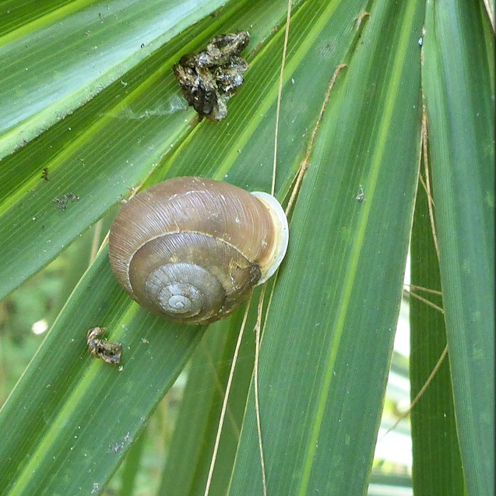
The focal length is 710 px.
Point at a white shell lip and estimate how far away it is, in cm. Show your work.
Location: (282, 233)
Opposite edges: (272, 195), (275, 272)
Apparent span = √((275 − 272)² + (272 − 195)²) = 77 px
True span ≈ 1.1 cm
Depth = focal length × true span ÷ apparent span = 710 × 1.1 ÷ 77 = 10.1 cm
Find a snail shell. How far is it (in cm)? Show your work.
Location: (196, 246)
Opposite edges: (110, 262), (286, 232)
Apparent span = √((286 − 110)² + (262 − 232)²) = 179 px
True span ≈ 2.5 cm
Depth = focal length × true span ÷ apparent span = 710 × 2.5 ÷ 179 = 9.9 cm
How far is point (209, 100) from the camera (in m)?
0.100
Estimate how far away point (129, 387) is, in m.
0.100
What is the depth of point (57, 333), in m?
0.100
